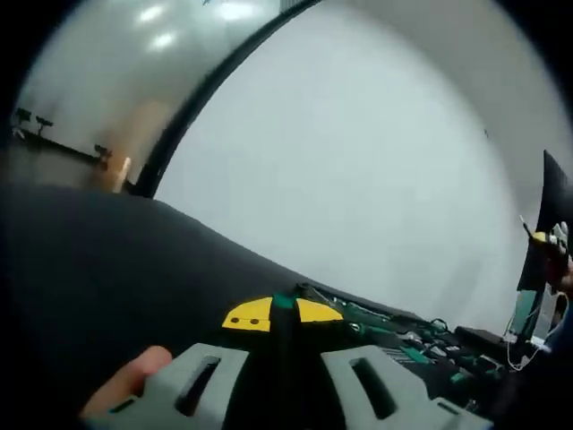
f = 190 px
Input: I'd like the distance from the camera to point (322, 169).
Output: Approx. 60.1cm
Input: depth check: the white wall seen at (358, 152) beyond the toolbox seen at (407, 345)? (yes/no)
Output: Yes
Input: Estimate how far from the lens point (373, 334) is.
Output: Approx. 20.9cm
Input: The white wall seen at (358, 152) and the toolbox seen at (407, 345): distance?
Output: Approx. 60.0cm
